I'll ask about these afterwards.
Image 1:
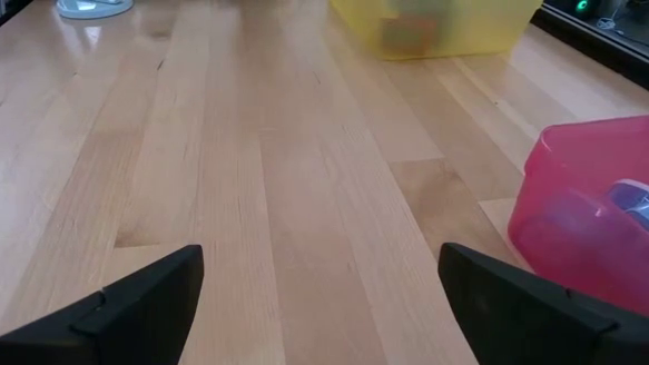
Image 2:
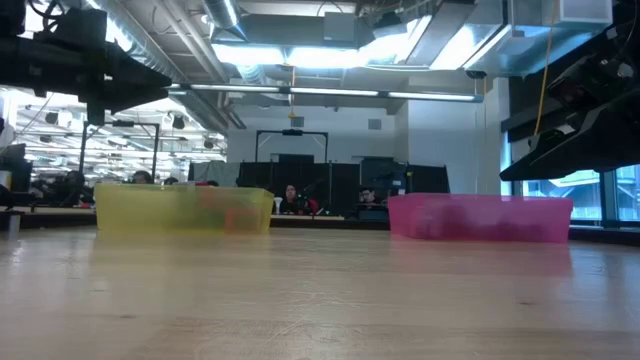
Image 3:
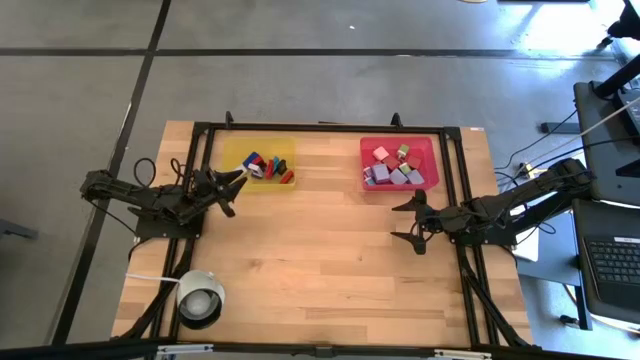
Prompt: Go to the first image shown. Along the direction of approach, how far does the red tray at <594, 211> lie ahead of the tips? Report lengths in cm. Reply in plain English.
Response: The remaining forward travel before the fingers are even with the red tray at <594, 211> is 4.9 cm.

